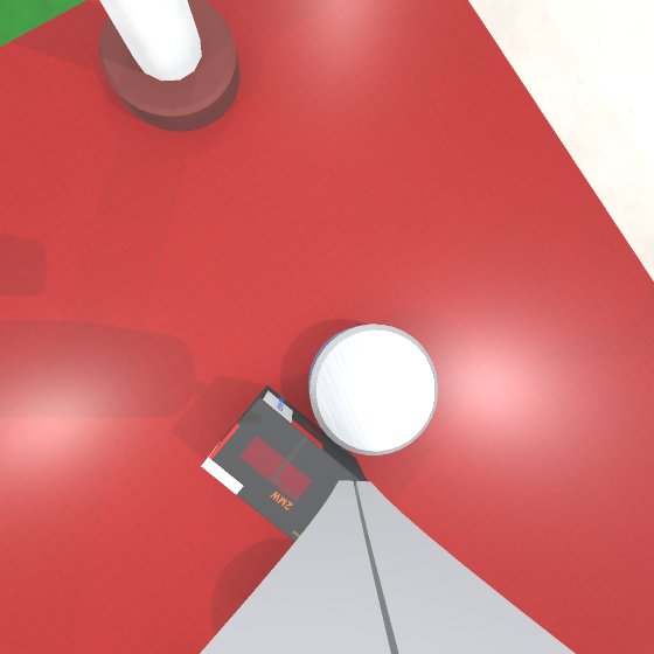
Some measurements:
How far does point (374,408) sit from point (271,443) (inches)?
2.7 inches

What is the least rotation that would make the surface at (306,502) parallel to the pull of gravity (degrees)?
90 deg

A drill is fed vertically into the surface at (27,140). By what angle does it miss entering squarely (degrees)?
0 deg

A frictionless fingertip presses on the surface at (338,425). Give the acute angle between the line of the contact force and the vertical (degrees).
0 deg

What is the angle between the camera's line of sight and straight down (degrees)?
5 deg

